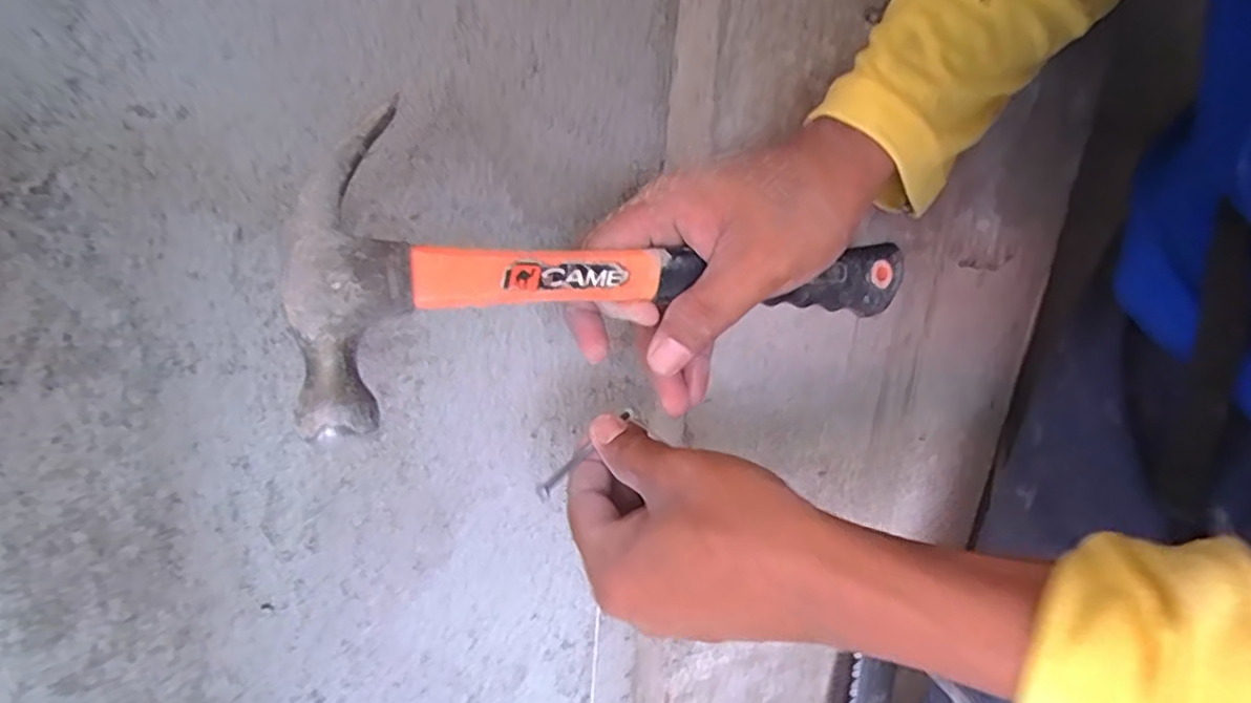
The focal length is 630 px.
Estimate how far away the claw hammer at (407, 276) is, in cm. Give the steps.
Edges: (298, 395), (899, 256)
Actual span across the line of sight ≈ 26.6 cm
Span in the image = √((899 − 298)² + (395 − 256)²) = 617 px
Distance = focal length × actual span / span in the image = 630 × 26.6 / 617 = 27.2 cm
